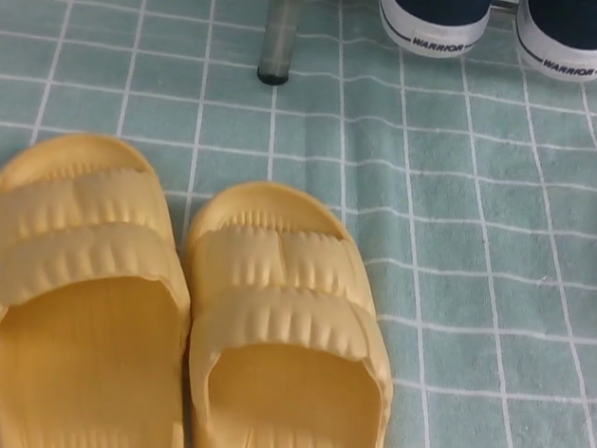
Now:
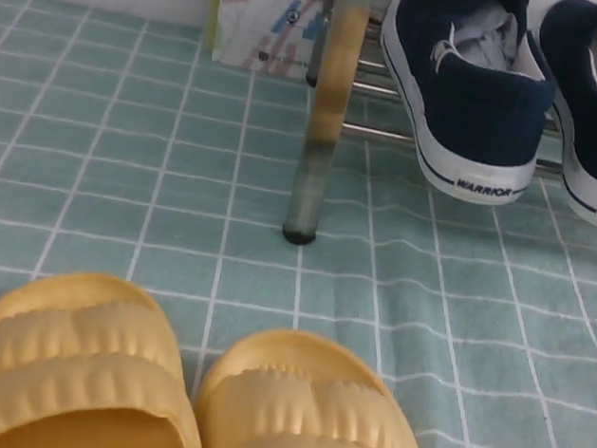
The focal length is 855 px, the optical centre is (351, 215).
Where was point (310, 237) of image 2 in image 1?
[284, 78]
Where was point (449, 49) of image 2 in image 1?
out of view
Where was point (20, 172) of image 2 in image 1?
[10, 22]
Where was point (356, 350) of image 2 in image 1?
[322, 194]
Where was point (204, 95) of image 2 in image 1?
out of view
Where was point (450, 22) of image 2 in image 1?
out of view
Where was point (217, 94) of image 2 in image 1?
out of view
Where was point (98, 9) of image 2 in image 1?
out of view
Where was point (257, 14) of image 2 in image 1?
out of view
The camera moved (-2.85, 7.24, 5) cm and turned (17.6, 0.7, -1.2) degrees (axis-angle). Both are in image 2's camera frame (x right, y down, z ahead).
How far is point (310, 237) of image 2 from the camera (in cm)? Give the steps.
Same point in image 1: (284, 78)
Lens distortion: small
With the camera's turn undone = (284, 78) rotated by (-17.6, -0.7, 1.2) degrees = (274, 341)
Disparity in y = 341 − 237 = 104 px
Pixels from centre = 341 − 215 = 126 px
Depth = (focal length × move down − pixels from centre × move ahead) / disparity = (855 × 7.24 − 126 × 5) / 104 = (6190.2 − 630) / 104 = 5560.2 / 104 = 53.5 cm
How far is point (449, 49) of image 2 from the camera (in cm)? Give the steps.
Same point in image 1: out of view, so can't triangulate
Estimated depth ≈ 48.7 cm
